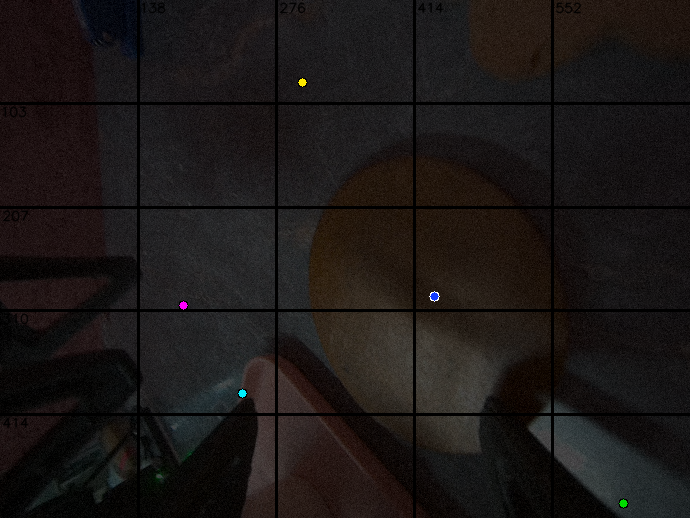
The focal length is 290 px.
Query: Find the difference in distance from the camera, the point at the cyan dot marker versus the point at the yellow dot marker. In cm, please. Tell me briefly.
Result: Around 6.3 centimetres deeper.
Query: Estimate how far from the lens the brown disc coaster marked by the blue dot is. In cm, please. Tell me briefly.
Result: About 10.6 centimetres.
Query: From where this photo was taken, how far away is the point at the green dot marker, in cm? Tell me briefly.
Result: 8.6 centimetres, roughly.
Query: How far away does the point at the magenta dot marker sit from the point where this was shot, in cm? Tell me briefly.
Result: Estimated at 29.7 centimetres.
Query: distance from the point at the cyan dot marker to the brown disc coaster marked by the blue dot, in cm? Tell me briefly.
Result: That's roughly 16.4 centimetres.
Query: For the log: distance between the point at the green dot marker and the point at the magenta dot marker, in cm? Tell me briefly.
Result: Around 32.3 centimetres.
